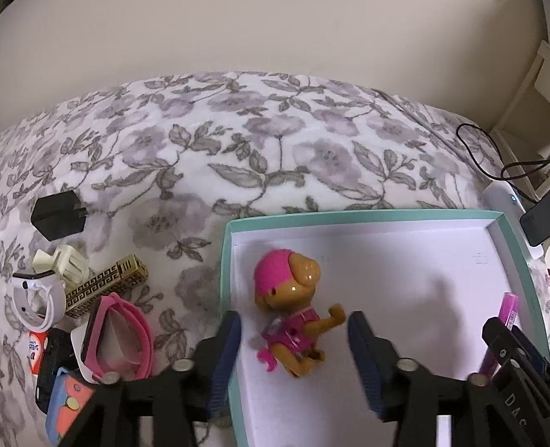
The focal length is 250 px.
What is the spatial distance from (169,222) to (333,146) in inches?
7.23

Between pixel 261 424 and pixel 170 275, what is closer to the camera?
pixel 261 424

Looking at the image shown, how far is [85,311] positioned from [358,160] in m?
0.296

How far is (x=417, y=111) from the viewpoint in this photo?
346 mm

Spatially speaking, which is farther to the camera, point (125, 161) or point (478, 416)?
point (125, 161)

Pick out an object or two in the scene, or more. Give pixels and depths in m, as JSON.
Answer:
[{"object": "box", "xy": [376, 216], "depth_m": 0.185}, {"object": "toy dog", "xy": [290, 312], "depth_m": 0.145}]

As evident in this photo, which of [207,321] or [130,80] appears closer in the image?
[207,321]

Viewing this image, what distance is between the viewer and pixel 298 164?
0.806 ft

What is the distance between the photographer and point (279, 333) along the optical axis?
135 millimetres

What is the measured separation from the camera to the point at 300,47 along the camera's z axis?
1.118 ft

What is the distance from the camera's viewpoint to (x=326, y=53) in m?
0.344

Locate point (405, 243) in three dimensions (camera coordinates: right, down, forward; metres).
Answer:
(0.111, 0.015, 0.196)

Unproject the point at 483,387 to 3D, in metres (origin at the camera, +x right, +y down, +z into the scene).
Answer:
(0.063, 0.048, 0.044)

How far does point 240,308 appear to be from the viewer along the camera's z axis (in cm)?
16.5

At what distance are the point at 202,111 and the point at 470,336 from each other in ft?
1.258

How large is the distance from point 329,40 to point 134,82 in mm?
347

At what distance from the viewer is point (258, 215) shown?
0.694 ft

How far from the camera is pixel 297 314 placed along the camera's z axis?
0.459 ft
